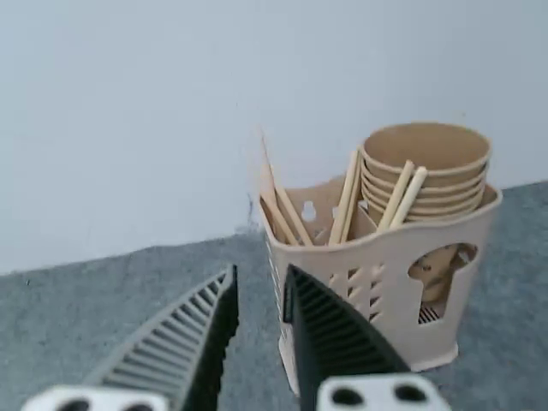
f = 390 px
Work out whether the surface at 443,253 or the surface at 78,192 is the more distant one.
surface at 78,192
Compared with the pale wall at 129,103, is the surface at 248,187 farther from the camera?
Yes.
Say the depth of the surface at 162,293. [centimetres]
44.0
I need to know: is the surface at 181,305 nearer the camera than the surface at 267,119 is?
Yes.
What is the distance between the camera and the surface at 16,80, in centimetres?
38.8
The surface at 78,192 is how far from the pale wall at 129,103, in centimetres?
13.8
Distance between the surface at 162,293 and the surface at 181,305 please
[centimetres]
35.8
